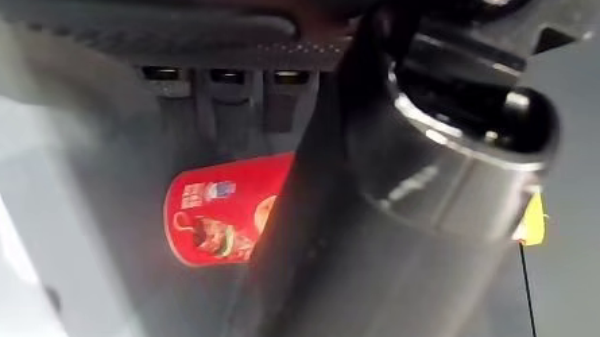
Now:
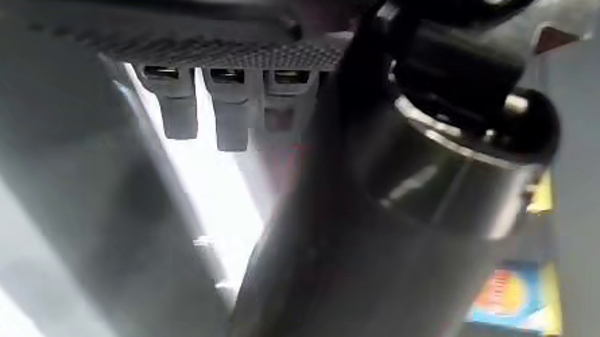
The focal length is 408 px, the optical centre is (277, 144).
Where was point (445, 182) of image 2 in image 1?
on the gripper
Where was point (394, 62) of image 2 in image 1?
on the gripper
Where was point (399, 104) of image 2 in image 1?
on the gripper
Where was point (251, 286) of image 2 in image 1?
on the gripper
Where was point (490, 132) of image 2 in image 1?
on the gripper
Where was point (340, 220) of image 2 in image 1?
on the gripper
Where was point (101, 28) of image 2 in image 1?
on the gripper
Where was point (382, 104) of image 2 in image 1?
on the gripper
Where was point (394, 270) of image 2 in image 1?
on the gripper
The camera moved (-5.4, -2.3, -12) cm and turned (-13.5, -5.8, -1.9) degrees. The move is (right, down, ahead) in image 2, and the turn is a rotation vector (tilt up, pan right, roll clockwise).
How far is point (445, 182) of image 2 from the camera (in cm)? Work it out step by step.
In image 1: it moves with the camera, so can't triangulate
Estimated depth ~ 5.5 cm
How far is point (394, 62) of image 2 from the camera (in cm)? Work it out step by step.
In image 1: it moves with the camera, so can't triangulate
Estimated depth ~ 6.1 cm
